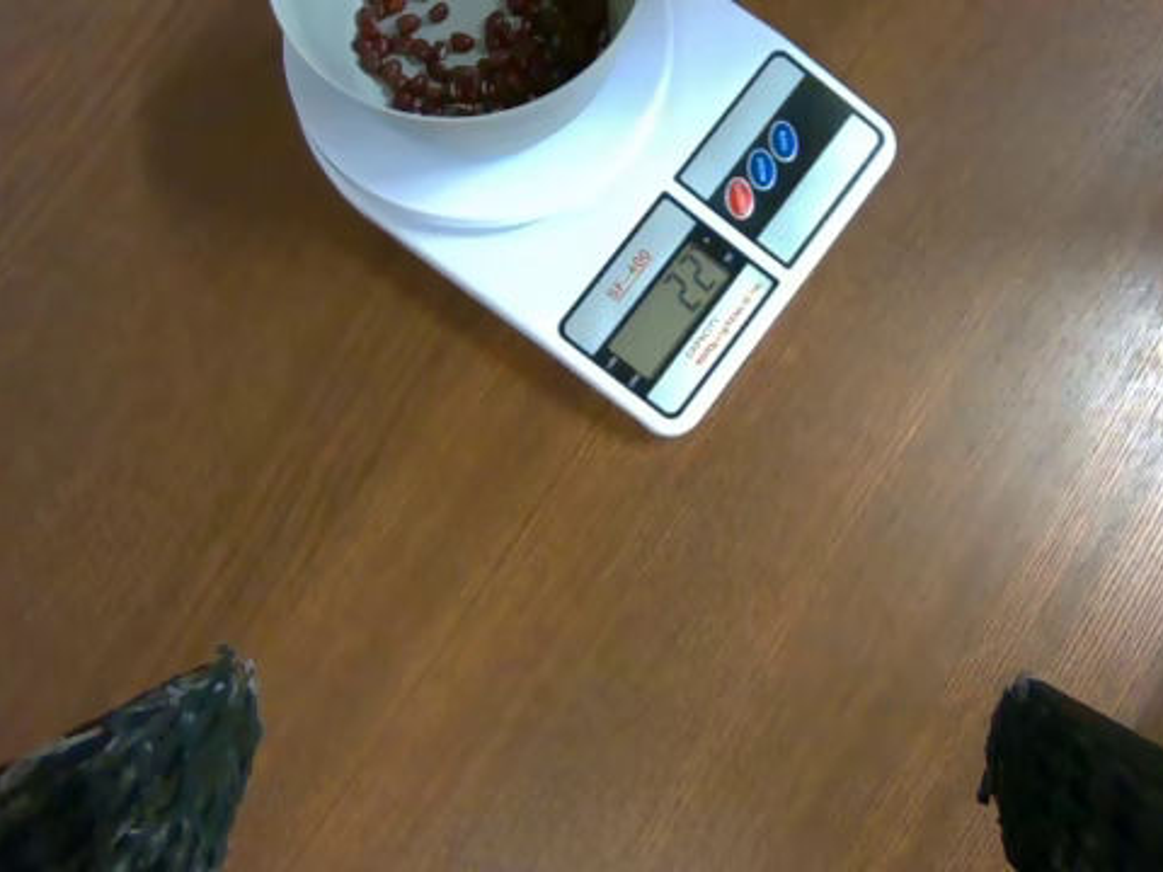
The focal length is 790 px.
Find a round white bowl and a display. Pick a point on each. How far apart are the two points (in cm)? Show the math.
Round white bowl: pixel (551, 107), depth ≈ 24.6 cm
Display: pixel (679, 299), depth ≈ 29.5 cm
Difference in the image plane ≈ 6.7 cm
Depth difference = 29.5 − 24.6 = 4.9 cm
Straight-line distance = √(difference in the image plane² + depth difference²) = √(6.7² + 4.9²) = 8.3 cm
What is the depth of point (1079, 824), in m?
0.081
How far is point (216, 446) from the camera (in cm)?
30.6
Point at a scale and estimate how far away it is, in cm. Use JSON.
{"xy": [638, 238], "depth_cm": 29.5}
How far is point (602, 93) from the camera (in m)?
0.283
